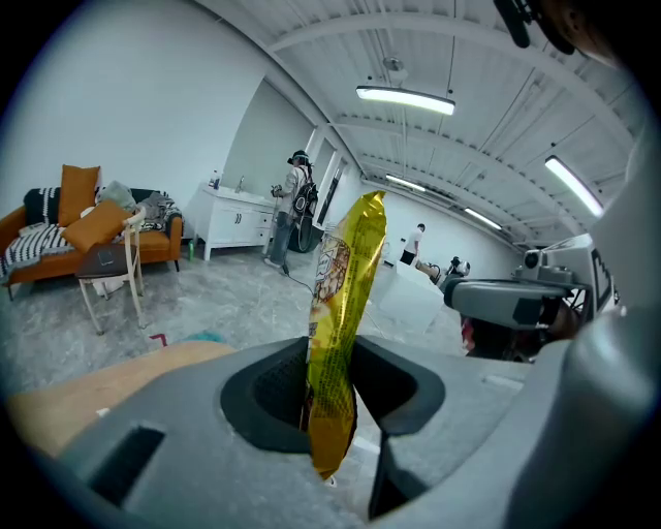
Of the two, pixel (271, 127) and the yellow wrapper located at (343, 289), the one nearest the camera is the yellow wrapper located at (343, 289).
The range from the camera to pixel (260, 122) is 1.70 metres.
Of pixel (421, 321) and pixel (386, 184), the one sitting further away is pixel (386, 184).
Taking pixel (241, 345) as the reference, pixel (248, 130) is farther away by 0.77 metres.
